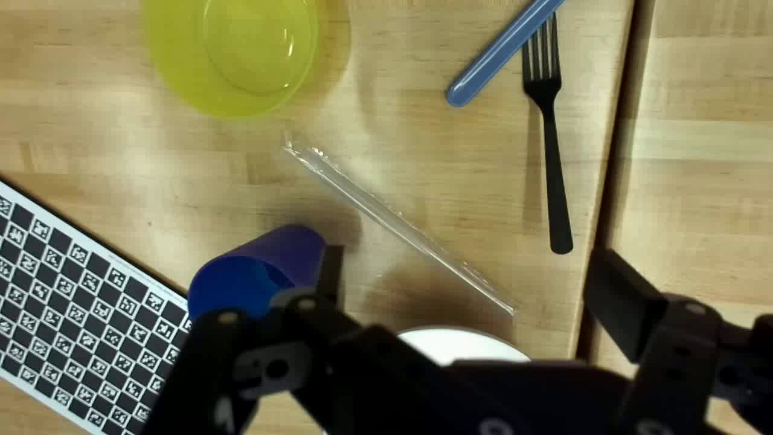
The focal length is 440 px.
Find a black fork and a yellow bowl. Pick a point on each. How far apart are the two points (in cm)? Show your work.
Black fork: pixel (540, 49), depth: about 30.1 cm
Yellow bowl: pixel (232, 46), depth: about 33.0 cm
Offset across the image: about 22.0 cm
Depth offset = 33.0 - 30.1 = 2.9 cm
Total distance = sqrt(offset across the image^2 + depth offset^2) = sqrt(22.0^2 + 2.9^2) = 22.2 cm
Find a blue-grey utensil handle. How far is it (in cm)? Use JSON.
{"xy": [508, 43], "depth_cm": 29.7}
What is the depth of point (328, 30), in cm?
31.9
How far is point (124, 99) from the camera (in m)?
0.358
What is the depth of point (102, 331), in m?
0.418
